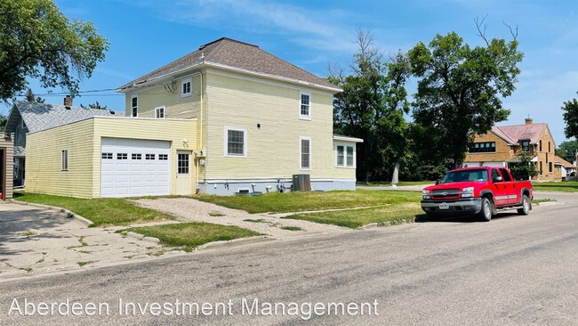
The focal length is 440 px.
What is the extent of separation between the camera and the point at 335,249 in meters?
9.66

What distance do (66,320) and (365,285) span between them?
3891 mm

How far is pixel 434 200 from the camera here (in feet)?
51.9

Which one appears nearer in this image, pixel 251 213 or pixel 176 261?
pixel 176 261

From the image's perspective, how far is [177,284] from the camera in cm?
655

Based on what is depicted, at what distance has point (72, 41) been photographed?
32562 millimetres

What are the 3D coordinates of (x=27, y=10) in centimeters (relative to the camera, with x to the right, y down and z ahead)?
(-1713, -998, 2883)

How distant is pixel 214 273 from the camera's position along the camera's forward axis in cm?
737

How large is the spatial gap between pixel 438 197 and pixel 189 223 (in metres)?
8.68

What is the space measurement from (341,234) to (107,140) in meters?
12.9

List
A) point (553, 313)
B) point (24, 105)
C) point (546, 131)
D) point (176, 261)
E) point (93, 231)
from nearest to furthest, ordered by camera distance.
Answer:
1. point (553, 313)
2. point (176, 261)
3. point (93, 231)
4. point (24, 105)
5. point (546, 131)

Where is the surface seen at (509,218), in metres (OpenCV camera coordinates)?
(8.37, 2.10, 16.69)

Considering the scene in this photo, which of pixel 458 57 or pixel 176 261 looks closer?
pixel 176 261

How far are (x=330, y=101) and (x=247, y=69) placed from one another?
283 inches

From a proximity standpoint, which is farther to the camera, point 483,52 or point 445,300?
point 483,52

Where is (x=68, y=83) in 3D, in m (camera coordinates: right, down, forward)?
(-17.95, -6.49, 35.94)

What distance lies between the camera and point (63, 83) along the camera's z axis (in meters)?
35.9

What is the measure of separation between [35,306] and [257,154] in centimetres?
1943

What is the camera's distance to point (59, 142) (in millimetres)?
23094

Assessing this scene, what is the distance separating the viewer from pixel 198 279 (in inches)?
272

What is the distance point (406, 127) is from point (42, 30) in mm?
37759

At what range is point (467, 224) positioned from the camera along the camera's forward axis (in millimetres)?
14516

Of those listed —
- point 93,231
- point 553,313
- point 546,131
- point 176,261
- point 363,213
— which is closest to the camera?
point 553,313
